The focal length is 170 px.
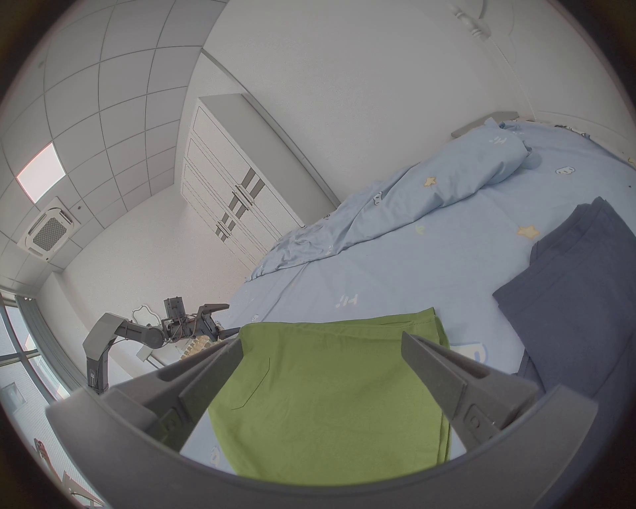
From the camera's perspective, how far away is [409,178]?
457mm

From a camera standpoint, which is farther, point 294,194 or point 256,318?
point 294,194

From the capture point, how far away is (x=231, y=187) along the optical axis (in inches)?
58.57

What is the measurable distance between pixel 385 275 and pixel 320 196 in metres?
1.424

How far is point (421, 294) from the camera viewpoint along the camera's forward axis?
229mm

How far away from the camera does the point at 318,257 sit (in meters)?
0.633

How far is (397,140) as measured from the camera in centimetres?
106.0

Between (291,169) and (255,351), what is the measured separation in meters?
1.497

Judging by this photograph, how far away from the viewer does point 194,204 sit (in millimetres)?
2073

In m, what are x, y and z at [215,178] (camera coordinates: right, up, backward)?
(-1.041, 0.785, -1.512)

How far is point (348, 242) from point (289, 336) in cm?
33.5

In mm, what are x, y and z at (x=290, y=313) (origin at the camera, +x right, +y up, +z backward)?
(-72, -156, -447)

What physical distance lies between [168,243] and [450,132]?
438.5cm

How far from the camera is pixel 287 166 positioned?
4.658ft

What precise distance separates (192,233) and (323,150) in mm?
3204

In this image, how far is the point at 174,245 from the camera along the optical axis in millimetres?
2823

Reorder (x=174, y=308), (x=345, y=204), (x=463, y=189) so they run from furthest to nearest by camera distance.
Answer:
(x=345, y=204)
(x=174, y=308)
(x=463, y=189)

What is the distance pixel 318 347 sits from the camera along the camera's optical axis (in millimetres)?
263

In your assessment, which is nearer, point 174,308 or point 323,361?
point 323,361

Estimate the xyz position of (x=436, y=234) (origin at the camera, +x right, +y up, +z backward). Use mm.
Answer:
(241, 43, -303)

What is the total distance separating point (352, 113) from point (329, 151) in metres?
0.384

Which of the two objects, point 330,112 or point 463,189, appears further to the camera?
point 330,112

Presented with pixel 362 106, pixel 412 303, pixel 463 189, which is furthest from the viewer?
pixel 362 106
